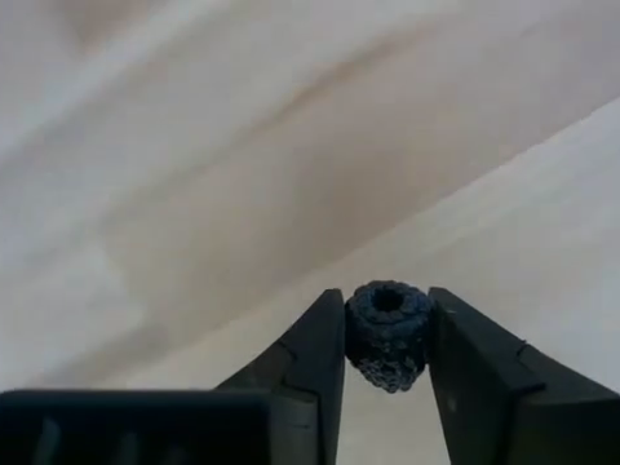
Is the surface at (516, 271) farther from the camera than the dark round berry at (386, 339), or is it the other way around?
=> the surface at (516, 271)
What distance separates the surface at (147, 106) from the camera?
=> about 0.133 m
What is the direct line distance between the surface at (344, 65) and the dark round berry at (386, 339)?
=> about 0.084 m
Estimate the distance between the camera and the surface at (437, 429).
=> about 0.076 m
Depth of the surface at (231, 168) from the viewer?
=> about 0.135 m
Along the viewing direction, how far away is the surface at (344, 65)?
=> about 0.129 m
